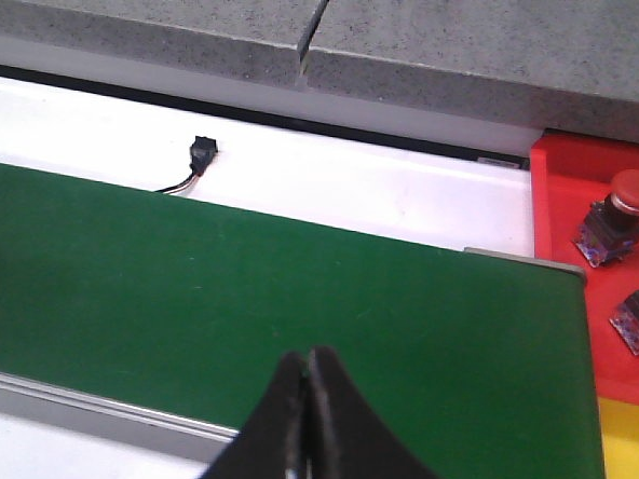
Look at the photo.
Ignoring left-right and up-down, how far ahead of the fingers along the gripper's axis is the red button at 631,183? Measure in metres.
approx. 0.278 metres

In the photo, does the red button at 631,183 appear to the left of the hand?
no

